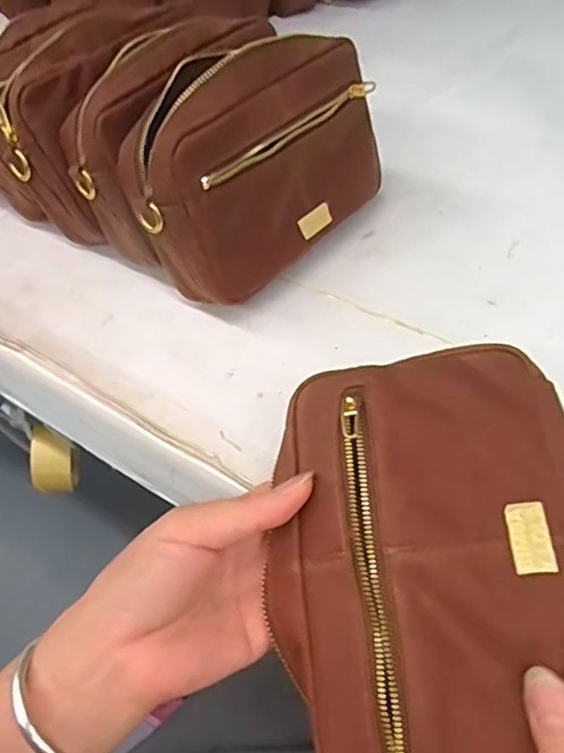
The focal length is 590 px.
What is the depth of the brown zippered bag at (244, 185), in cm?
41.6
